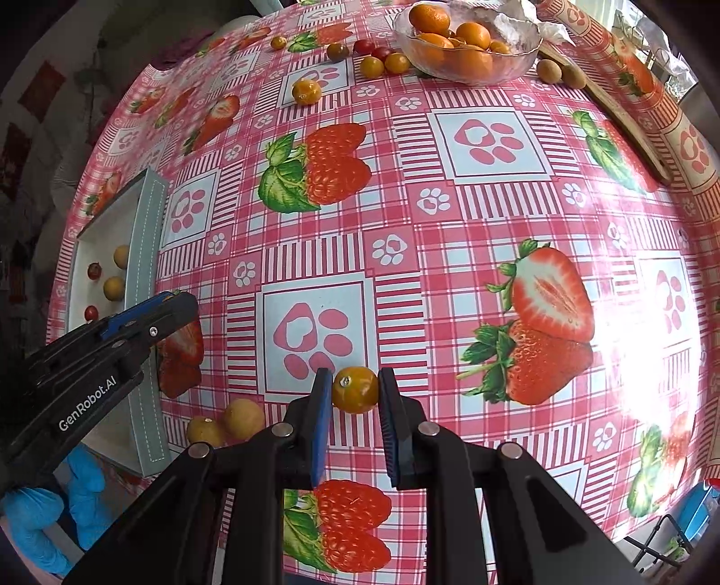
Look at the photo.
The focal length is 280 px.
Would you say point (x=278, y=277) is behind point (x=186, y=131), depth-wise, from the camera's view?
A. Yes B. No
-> B
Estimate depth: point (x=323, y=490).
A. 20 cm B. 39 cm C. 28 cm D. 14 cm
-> D
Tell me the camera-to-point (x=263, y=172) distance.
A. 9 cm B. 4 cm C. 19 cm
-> C
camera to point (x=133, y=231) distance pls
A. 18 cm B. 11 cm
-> A
